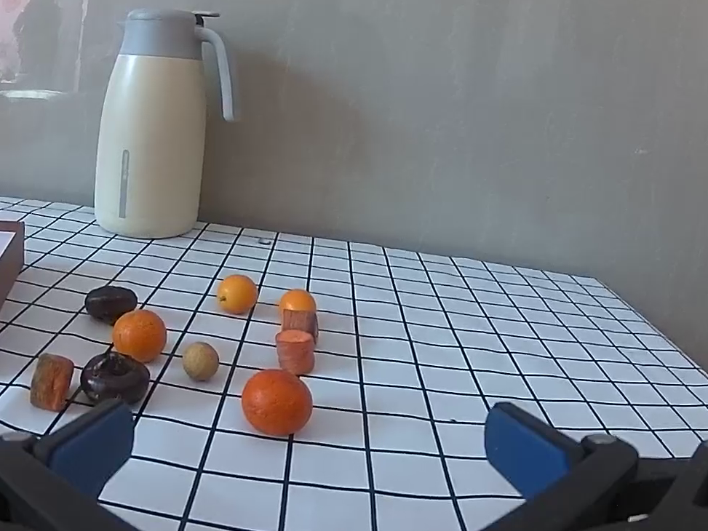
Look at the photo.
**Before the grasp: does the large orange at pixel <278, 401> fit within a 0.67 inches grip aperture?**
no

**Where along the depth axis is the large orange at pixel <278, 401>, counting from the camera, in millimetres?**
307 millimetres

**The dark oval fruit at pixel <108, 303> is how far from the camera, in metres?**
0.41 metres

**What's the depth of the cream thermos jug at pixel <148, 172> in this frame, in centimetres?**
59 centimetres

